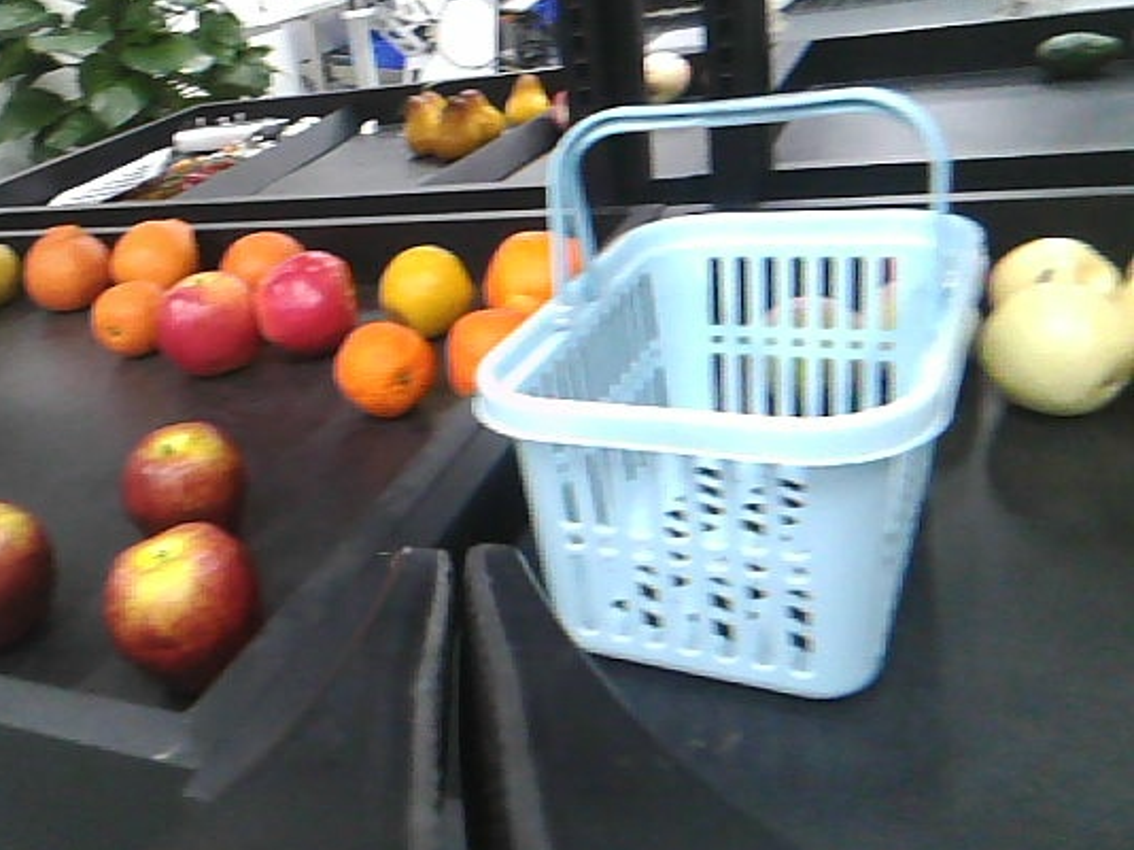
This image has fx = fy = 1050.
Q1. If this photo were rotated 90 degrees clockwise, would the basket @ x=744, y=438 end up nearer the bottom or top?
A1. bottom

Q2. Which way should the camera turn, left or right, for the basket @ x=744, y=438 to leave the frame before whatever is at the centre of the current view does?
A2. left

